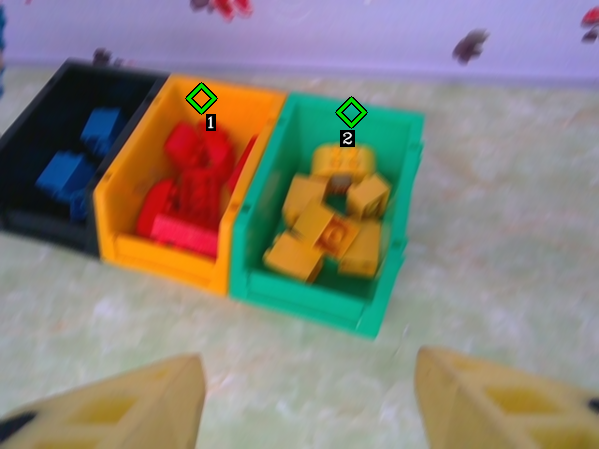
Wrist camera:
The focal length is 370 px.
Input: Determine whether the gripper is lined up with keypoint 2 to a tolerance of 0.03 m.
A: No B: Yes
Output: A
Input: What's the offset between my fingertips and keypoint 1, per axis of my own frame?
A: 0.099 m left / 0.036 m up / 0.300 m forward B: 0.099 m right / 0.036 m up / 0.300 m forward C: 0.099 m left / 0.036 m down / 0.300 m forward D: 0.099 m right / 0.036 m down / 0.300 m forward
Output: A
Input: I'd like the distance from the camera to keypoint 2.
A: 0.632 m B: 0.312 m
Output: B
